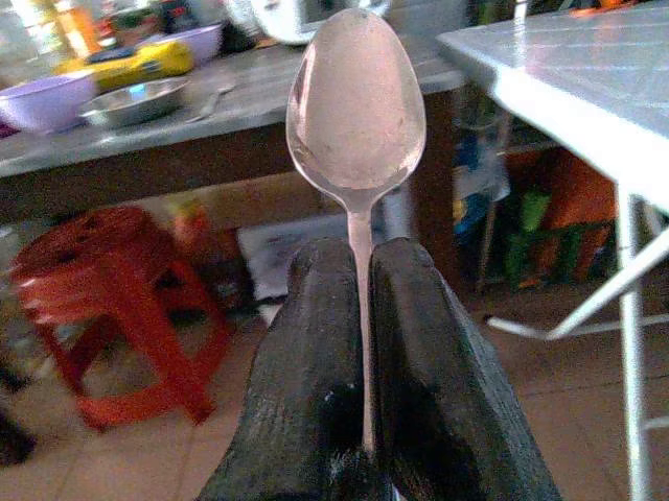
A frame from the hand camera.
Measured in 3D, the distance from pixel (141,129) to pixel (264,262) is 596 millimeters.
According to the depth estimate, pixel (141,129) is 556 millimeters from the camera.
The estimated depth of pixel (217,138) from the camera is 541 millimeters.
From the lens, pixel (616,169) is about 326 millimeters away.
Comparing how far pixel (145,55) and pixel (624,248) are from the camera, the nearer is pixel (624,248).
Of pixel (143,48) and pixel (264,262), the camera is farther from pixel (264,262).
